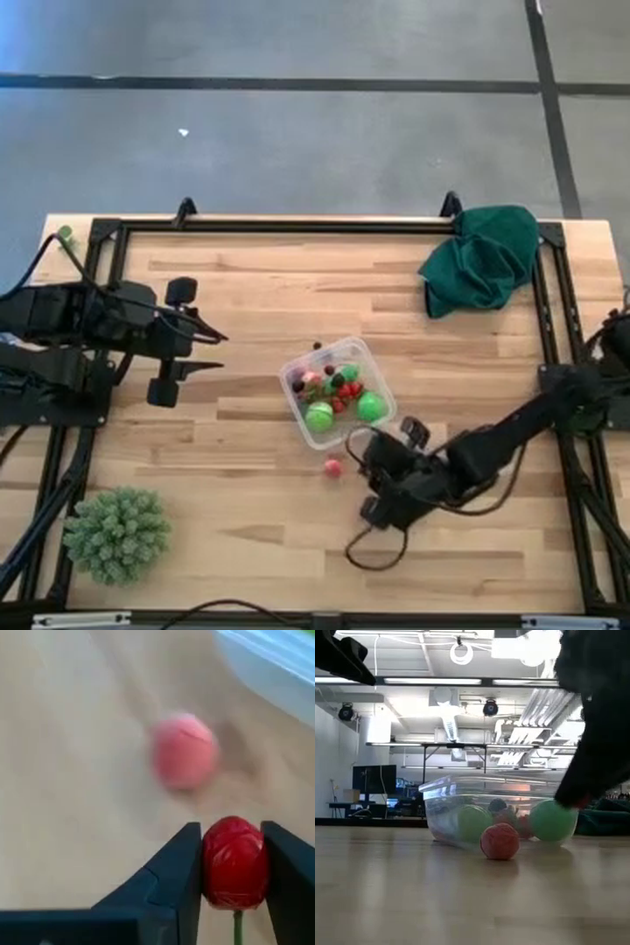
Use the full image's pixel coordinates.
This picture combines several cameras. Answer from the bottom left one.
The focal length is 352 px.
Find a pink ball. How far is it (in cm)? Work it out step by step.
Location: (185, 750)
Edge pixels: (186, 713), (186, 790)
Apparent size = 790 - 713 = 77 px
Actual size: about 3.2 cm
Depth = focal length * actual size / apparent size = 352 * 3.2 / 77 = 14.6 cm
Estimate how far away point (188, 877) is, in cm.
7.1
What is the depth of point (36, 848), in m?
0.157
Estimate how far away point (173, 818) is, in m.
0.155
